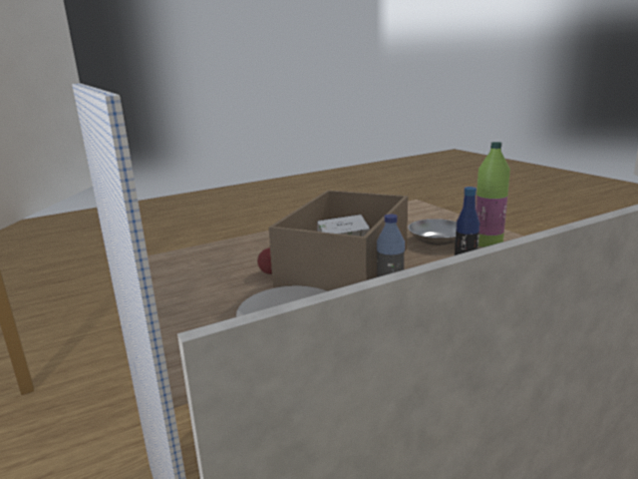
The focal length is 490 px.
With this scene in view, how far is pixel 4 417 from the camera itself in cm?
207.8

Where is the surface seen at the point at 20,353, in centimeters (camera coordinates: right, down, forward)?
(-132.7, 50.7, 215.8)

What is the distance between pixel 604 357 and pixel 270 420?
0.707 meters

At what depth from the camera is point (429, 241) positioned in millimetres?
1520

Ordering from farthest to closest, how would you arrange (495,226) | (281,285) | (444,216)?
(444,216) > (495,226) > (281,285)

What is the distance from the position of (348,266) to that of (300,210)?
0.903 ft

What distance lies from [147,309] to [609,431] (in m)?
0.986

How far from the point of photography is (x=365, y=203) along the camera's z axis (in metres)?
1.528

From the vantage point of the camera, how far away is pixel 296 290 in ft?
4.111

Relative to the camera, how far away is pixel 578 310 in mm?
876

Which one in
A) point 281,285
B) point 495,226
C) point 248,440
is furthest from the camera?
point 495,226

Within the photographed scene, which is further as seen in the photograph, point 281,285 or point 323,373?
point 281,285

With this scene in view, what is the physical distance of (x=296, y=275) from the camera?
4.162ft

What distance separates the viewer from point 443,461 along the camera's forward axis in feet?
2.668

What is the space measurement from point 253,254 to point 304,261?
33.8cm

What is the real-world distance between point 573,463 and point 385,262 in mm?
567

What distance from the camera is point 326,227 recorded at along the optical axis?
4.330 ft

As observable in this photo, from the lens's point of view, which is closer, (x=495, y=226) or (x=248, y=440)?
(x=248, y=440)

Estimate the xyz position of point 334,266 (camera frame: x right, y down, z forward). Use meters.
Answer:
(0.038, 0.067, 1.212)

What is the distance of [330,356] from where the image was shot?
2.066ft

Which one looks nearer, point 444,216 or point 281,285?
point 281,285

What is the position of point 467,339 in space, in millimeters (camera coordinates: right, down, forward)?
(223, 151, 752)

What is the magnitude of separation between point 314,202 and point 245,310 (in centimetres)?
44.6
